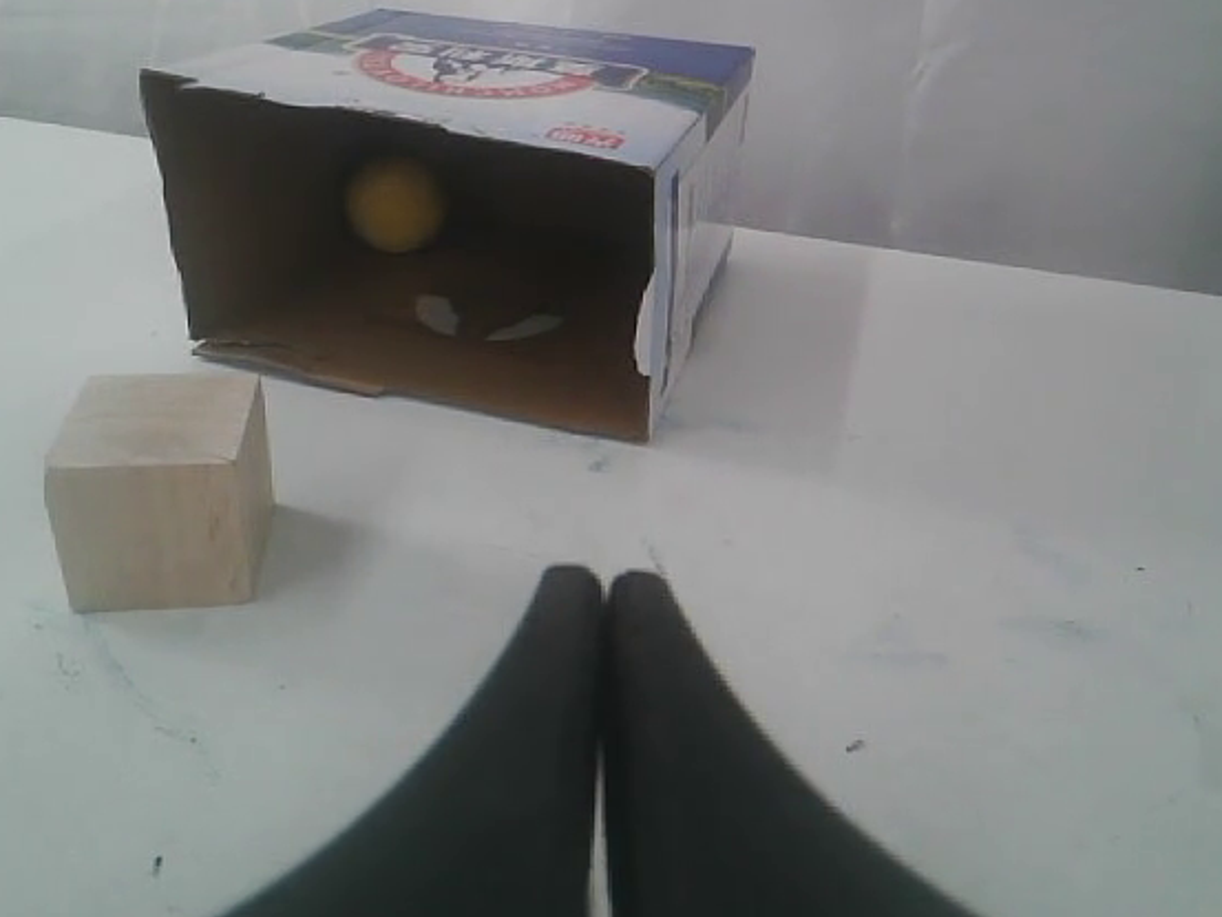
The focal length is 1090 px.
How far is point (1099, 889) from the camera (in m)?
0.292
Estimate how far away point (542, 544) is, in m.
0.415
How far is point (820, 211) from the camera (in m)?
0.712
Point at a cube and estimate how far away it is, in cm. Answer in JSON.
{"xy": [160, 489], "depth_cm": 35.1}
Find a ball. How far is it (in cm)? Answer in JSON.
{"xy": [392, 204], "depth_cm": 60.4}
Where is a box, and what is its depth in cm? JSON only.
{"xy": [566, 100], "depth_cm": 46.5}
